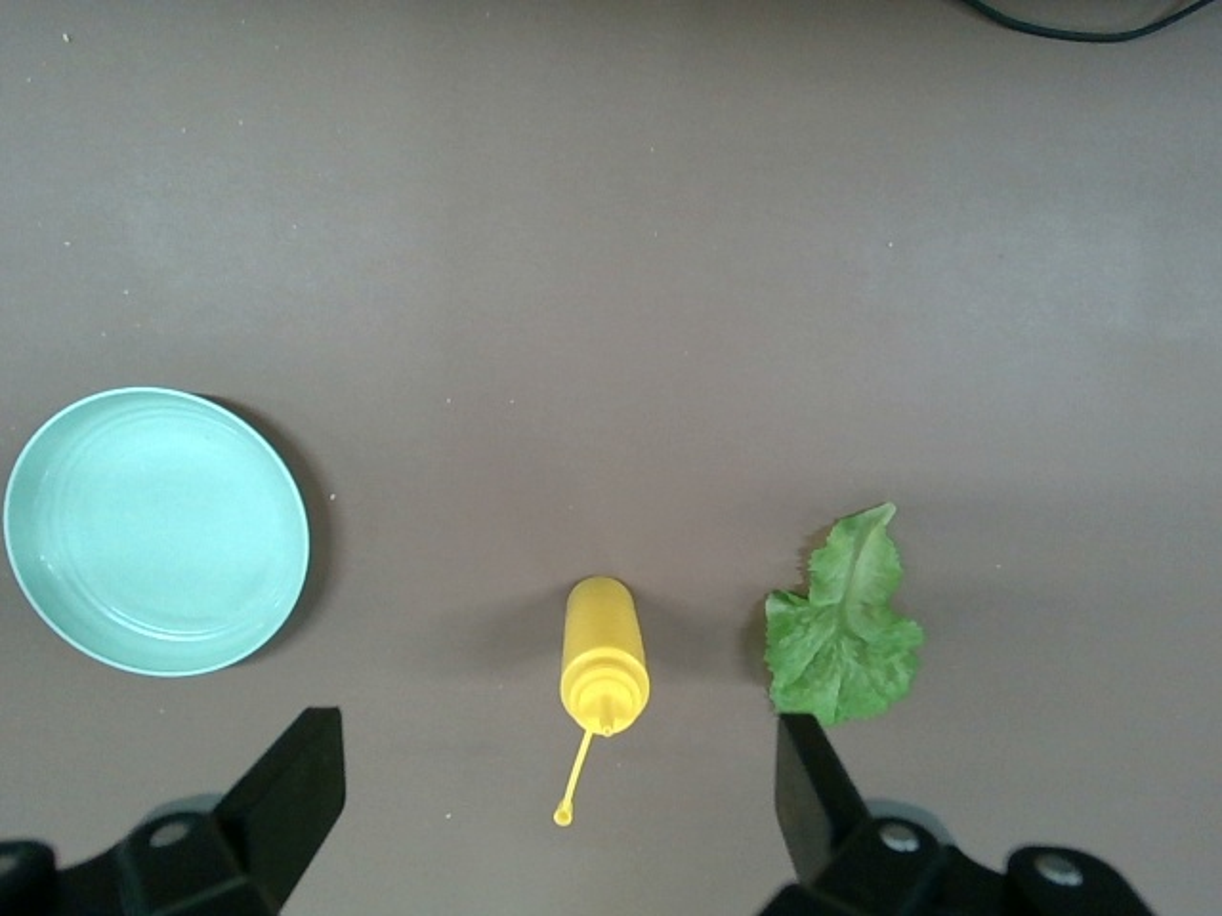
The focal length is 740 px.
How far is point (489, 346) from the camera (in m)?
0.500
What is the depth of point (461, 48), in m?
0.469
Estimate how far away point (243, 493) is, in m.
0.504
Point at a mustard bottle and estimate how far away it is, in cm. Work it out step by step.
Pixel: (606, 659)
Endpoints: (561, 700), (647, 703)
Size in the image = sqrt((647 - 561)^2 + (703 - 700)^2) = 86 px
Real size ≈ 4.6 cm
Distance = focal length * real size / size in the image = 740 * 4.6 / 86 = 39.6 cm
